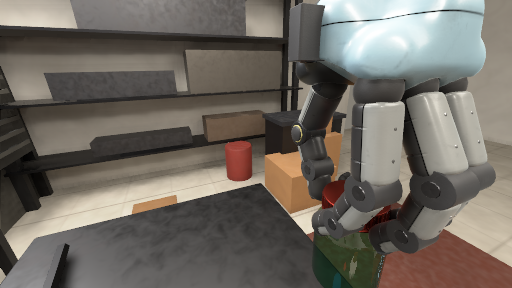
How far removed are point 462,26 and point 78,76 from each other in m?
2.870

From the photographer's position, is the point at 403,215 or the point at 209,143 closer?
the point at 403,215

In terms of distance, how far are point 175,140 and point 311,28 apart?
274.7 cm

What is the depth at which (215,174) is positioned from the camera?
114.60 inches

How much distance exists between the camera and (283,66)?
3.197 m

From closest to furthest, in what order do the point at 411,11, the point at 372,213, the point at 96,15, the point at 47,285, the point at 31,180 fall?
the point at 411,11, the point at 372,213, the point at 47,285, the point at 96,15, the point at 31,180

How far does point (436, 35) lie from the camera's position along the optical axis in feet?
0.319

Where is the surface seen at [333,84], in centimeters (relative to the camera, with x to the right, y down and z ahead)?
(6.7, -5.2, 17.8)

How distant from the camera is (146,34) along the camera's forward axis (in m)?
2.096

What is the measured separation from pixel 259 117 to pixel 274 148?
588 millimetres

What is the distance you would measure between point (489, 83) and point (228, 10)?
4.985 metres

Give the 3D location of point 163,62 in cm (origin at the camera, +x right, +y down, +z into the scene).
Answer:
(-119.1, -104.9, 263.6)

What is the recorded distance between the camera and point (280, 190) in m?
2.222

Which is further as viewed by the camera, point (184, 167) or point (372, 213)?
point (184, 167)

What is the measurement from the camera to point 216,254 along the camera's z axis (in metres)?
0.691

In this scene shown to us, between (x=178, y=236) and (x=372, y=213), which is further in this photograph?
(x=178, y=236)

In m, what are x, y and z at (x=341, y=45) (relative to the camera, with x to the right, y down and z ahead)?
(0.049, -0.057, 0.118)

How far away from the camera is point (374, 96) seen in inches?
4.26

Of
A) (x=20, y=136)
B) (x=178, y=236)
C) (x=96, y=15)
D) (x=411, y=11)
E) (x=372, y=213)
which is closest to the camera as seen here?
(x=411, y=11)

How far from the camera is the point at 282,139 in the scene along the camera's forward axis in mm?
2418

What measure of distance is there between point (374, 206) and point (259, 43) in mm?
3295

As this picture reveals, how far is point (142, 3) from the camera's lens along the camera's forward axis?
2.062 metres

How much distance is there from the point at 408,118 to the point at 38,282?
3.223 ft
